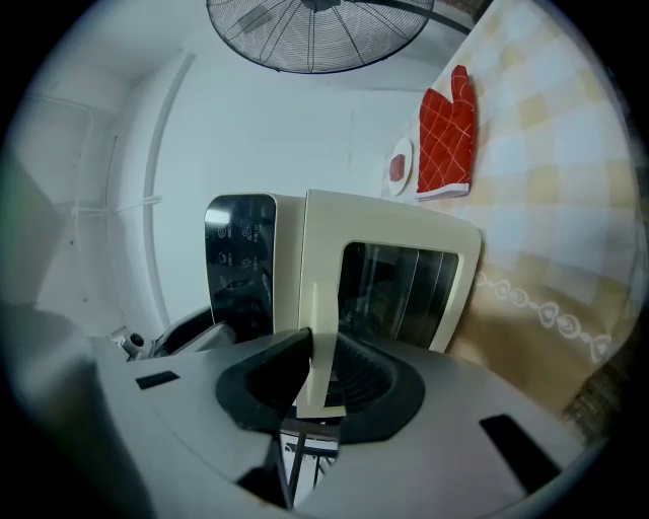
measured distance the point at (265, 139) to the door handle near (323, 319)	75.6 centimeters
the point at (265, 139)-the door handle near (323, 319) closer to camera	the door handle near (323, 319)
direct distance the point at (403, 150)–the point at (238, 187)	64.6 centimeters
lens-to-point at (298, 144) distance	55.2 centimeters
